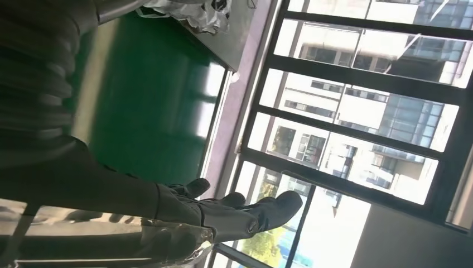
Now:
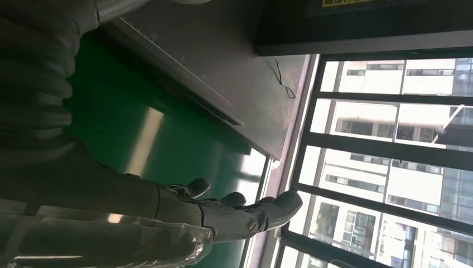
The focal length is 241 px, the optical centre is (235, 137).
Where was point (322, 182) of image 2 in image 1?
[282, 105]
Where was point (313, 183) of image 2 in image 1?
[273, 106]
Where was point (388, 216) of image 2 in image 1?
[336, 137]
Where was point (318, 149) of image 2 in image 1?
[281, 73]
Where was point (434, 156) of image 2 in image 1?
[384, 84]
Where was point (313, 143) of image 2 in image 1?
[276, 66]
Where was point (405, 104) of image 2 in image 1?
[368, 30]
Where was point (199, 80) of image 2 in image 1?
out of view
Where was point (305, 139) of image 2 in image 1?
[269, 62]
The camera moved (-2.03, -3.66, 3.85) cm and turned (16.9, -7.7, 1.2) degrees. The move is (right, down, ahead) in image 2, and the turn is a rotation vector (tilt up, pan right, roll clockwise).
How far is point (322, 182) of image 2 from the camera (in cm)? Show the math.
In image 1: (282, 105)
Lens distortion: small
With the camera's turn undone = (282, 105) rotated by (-16.9, 7.7, -1.2) degrees = (317, 175)
Disparity in y = 175 - 182 = -7 px, too small to triangulate
Estimated depth ≈ 195.1 cm
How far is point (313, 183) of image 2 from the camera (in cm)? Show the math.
In image 1: (273, 106)
Lens distortion: small
With the camera's turn undone = (273, 106) rotated by (-16.9, 7.7, -1.2) degrees = (308, 177)
Disparity in y = 177 - 183 = -6 px, too small to triangulate
Estimated depth ≈ 197.6 cm
